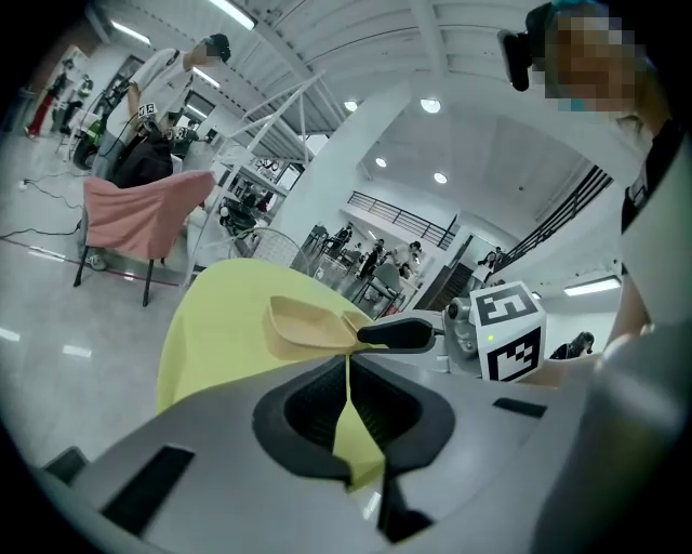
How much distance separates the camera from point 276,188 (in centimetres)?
119.6

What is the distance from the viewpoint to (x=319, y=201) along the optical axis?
1256mm

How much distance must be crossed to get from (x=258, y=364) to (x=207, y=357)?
0.229ft

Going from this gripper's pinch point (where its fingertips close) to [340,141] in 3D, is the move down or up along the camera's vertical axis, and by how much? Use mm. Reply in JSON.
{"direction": "up", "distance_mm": 1158}

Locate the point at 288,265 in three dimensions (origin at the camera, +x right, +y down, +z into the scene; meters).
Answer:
(-0.510, -0.075, 1.359)

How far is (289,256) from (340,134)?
1127 millimetres

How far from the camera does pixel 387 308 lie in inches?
97.94

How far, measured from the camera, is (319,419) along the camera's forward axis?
7.0 cm

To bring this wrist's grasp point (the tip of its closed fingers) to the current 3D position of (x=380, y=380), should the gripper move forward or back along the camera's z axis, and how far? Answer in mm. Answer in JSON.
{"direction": "back", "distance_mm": 37}

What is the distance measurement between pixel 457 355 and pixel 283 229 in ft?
4.379

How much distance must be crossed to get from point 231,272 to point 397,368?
1.246 ft

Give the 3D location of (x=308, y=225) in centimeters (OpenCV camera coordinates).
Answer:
(-31.8, -40.2, 129.4)

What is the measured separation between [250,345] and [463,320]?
281 millimetres

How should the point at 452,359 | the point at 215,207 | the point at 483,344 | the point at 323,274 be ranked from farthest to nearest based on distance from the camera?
the point at 215,207 > the point at 323,274 > the point at 452,359 > the point at 483,344

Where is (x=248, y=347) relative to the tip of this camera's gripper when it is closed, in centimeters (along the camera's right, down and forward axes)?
(-15.2, 5.4, 9.4)

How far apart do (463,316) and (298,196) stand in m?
1.330

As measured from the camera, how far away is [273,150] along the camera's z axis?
1589mm

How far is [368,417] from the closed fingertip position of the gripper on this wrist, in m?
0.045

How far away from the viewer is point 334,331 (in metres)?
0.354

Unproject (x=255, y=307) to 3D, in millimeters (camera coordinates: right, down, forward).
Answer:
(-175, 64, 285)

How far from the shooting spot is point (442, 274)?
2340 mm

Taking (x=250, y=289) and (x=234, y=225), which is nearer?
(x=250, y=289)

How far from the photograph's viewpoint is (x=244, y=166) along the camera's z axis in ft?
2.920

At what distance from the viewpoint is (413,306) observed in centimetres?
240.0

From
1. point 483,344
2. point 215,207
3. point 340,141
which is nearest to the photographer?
point 483,344

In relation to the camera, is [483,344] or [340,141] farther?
[340,141]

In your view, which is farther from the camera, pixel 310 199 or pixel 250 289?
pixel 310 199
